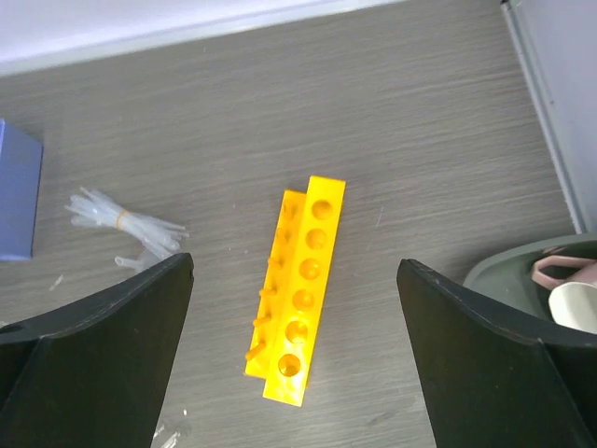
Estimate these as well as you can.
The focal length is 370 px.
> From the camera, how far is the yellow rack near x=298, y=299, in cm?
36.8cm.
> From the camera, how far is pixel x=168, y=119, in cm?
51.8cm.
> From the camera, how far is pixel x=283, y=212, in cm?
46.4cm.
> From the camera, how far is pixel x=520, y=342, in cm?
6.8cm.
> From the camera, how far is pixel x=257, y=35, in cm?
53.7cm.
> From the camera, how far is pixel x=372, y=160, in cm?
48.7cm.
